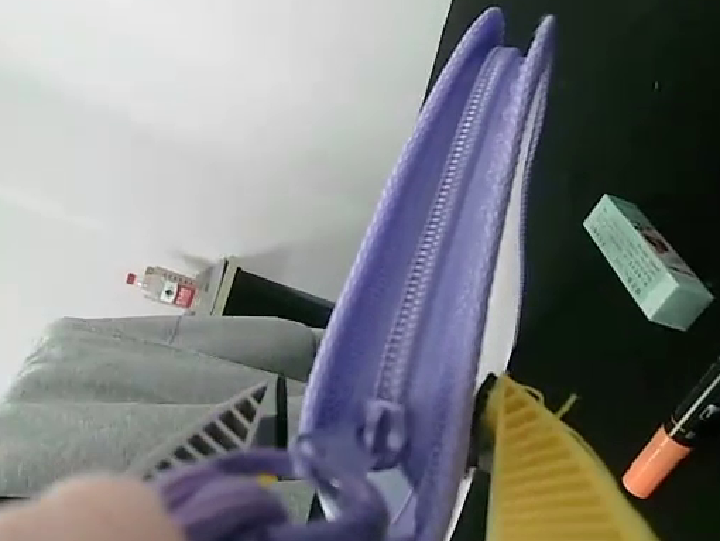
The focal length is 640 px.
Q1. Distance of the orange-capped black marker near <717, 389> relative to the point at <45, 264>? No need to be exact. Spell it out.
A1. one thousand two hundred twenty-three millimetres

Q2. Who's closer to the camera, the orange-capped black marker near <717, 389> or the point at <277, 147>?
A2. the orange-capped black marker near <717, 389>

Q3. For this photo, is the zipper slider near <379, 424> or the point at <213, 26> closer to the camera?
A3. the zipper slider near <379, 424>

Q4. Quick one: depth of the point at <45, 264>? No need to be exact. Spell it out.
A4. one thousand one hundred ninety millimetres

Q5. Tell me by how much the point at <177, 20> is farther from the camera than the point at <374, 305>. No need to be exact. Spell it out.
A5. seven hundred fifty-eight millimetres

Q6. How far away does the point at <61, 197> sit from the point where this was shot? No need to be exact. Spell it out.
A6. one thousand one hundred fifteen millimetres

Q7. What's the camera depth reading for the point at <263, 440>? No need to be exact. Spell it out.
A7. one hundred seven millimetres

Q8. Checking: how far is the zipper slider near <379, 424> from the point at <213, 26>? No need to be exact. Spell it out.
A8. eight hundred eighty-seven millimetres

